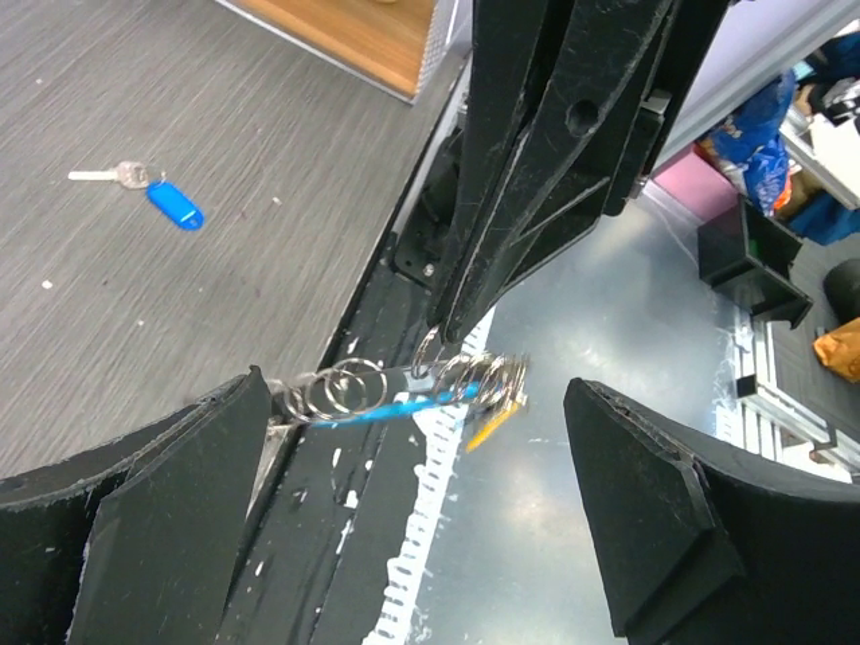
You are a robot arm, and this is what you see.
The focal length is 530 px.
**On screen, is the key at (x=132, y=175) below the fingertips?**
No

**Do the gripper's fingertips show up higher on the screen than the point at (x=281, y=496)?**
Yes

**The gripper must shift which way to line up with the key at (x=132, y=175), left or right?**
Left

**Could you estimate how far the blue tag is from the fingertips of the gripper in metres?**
Approx. 0.356 meters

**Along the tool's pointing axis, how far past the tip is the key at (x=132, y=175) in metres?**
Approx. 0.272 meters

